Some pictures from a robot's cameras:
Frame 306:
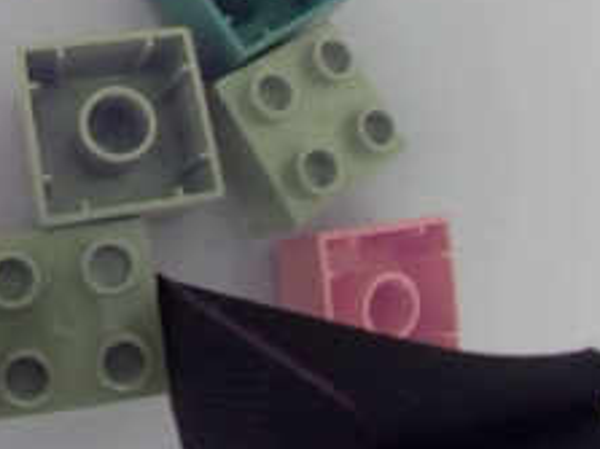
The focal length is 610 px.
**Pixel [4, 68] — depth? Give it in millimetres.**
110

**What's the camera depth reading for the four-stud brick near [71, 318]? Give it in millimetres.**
120

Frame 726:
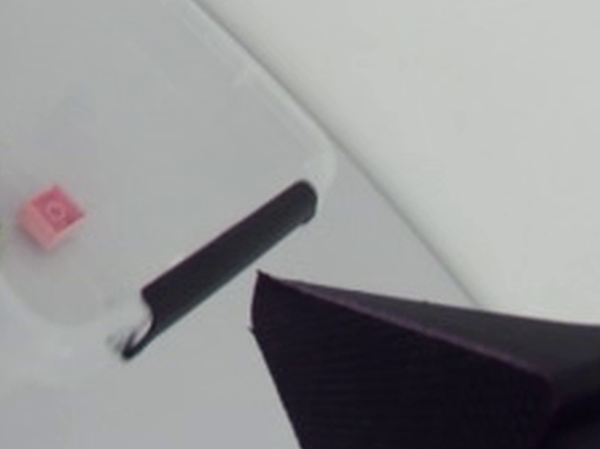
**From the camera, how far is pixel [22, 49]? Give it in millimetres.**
362

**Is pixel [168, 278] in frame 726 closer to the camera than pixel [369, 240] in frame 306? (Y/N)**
N.

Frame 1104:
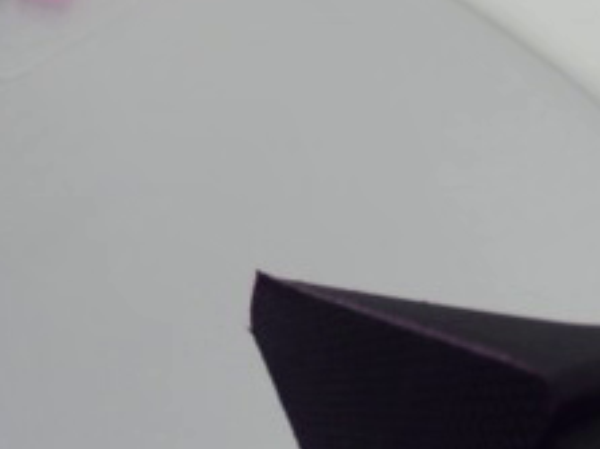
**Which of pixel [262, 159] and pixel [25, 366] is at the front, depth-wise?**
pixel [25, 366]

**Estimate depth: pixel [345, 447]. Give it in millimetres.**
83

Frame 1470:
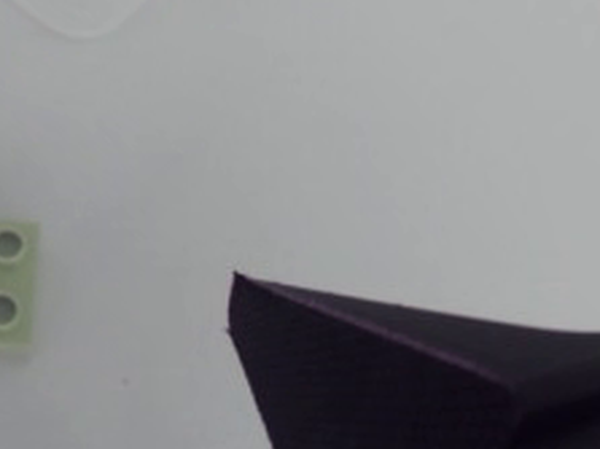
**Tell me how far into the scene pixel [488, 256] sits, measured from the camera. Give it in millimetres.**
215

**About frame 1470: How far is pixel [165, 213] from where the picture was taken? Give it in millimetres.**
172

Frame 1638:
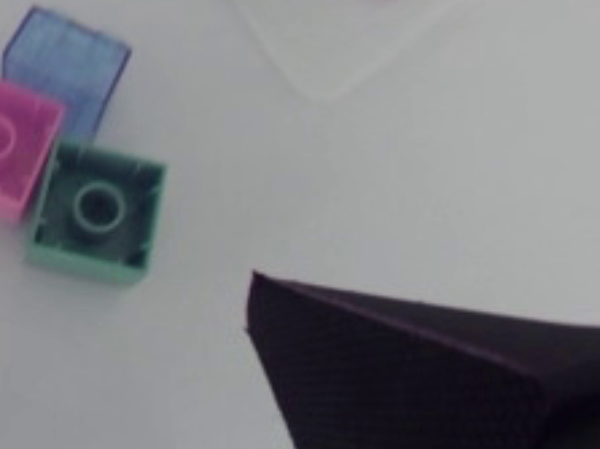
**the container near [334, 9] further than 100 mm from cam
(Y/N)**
Y.

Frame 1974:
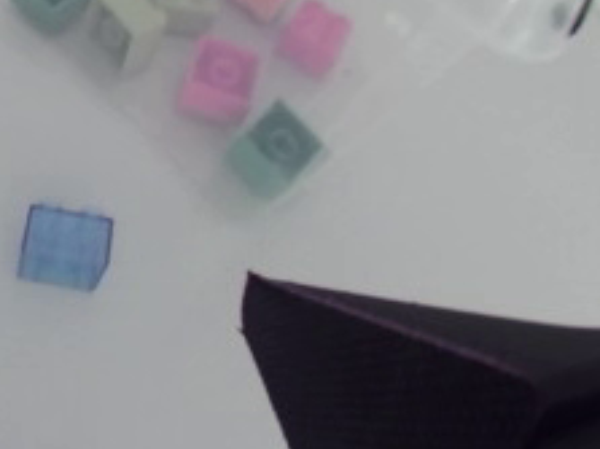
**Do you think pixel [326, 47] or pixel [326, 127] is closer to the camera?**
pixel [326, 47]

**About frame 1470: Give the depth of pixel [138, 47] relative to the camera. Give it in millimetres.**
189

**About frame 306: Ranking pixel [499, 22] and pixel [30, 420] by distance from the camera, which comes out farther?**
pixel [499, 22]

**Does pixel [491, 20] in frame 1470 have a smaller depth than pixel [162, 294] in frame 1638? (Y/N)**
N.

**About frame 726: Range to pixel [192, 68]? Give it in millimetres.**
313

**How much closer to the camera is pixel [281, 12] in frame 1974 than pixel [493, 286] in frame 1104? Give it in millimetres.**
207

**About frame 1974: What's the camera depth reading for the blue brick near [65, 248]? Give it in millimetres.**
205

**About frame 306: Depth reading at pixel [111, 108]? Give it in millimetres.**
102

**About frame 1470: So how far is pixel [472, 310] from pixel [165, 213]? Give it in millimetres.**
109

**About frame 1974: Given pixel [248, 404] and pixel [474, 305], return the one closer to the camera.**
pixel [248, 404]

